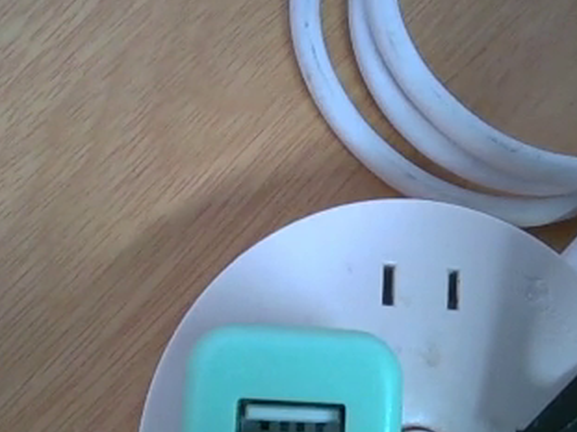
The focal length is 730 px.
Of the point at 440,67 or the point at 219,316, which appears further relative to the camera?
the point at 440,67

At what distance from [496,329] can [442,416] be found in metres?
0.02

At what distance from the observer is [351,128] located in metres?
0.17

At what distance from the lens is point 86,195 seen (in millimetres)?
159

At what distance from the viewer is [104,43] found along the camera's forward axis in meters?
0.17

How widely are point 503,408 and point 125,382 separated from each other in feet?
0.25

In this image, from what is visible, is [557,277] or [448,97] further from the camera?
[448,97]

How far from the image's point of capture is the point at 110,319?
154 millimetres

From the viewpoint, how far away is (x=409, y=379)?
12.9 cm

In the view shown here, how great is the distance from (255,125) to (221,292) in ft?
0.17

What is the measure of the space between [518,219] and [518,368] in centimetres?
4.9

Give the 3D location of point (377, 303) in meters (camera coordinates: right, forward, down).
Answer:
(0.016, 0.133, 0.016)

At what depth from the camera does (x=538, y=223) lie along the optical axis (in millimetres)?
172

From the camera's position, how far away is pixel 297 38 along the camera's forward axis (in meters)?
0.17

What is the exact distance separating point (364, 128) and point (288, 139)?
1.8 centimetres

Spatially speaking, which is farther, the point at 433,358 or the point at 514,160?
the point at 514,160

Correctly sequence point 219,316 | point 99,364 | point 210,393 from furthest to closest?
point 99,364 → point 219,316 → point 210,393

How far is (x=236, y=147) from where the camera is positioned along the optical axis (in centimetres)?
16.7

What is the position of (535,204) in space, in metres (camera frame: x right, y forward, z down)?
(0.058, 0.171, -0.002)

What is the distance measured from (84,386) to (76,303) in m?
0.02

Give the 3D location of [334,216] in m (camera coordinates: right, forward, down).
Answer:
(0.009, 0.137, 0.000)

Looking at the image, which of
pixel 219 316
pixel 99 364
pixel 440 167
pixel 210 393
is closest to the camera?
pixel 210 393

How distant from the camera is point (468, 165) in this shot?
166 millimetres
